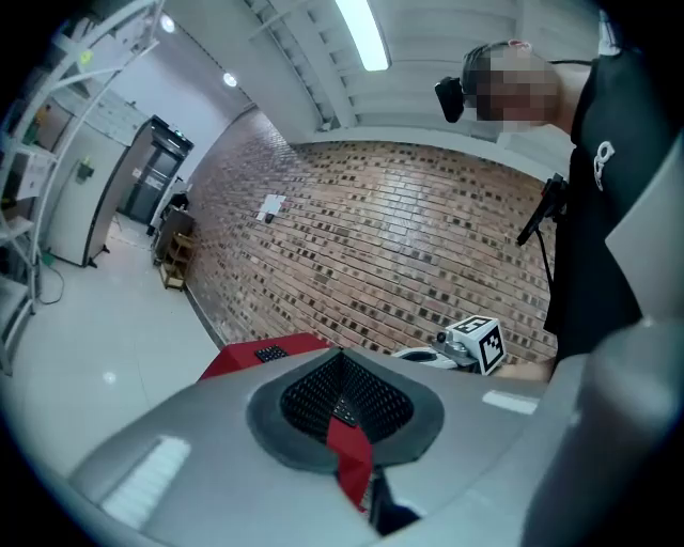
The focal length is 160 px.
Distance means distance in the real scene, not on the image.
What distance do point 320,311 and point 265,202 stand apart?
1.35 m

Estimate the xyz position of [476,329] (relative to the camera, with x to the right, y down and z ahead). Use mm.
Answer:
(214, 95, 208)

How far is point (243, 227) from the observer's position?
5.374 feet

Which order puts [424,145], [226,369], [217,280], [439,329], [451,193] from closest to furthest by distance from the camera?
[226,369], [439,329], [451,193], [424,145], [217,280]

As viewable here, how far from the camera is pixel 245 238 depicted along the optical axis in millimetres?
1563

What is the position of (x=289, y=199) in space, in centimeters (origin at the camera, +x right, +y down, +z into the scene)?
(-53.2, -70.8, 146.3)

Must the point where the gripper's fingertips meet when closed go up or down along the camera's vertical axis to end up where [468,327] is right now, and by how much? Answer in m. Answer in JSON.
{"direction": "down", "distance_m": 0.043}

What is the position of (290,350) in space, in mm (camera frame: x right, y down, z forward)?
(-256, 387, 711)

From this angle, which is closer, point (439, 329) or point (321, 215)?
point (439, 329)

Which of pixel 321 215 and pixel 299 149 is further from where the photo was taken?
pixel 299 149

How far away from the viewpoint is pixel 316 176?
55.65 inches

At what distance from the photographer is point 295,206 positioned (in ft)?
4.60

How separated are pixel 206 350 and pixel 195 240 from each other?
1954 mm

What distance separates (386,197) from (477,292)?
877 millimetres

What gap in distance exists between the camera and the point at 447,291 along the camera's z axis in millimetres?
833

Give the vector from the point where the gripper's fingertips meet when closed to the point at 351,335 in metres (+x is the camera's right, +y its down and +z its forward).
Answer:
(0.041, 0.352, 0.850)

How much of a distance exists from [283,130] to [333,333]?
7.919ft

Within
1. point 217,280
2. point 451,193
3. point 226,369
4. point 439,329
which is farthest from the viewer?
point 217,280

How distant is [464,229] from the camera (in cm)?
87.0

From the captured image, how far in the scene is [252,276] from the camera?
1.38 meters

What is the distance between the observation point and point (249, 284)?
1.37 meters

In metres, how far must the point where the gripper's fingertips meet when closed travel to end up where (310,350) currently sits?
0.82

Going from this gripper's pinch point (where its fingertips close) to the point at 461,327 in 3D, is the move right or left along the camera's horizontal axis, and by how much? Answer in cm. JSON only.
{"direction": "right", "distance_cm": 20.0}

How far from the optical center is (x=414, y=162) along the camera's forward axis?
43.29 inches

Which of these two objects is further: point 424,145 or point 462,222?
point 424,145

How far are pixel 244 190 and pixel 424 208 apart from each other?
221.2 centimetres

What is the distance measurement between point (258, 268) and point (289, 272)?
38.1 centimetres
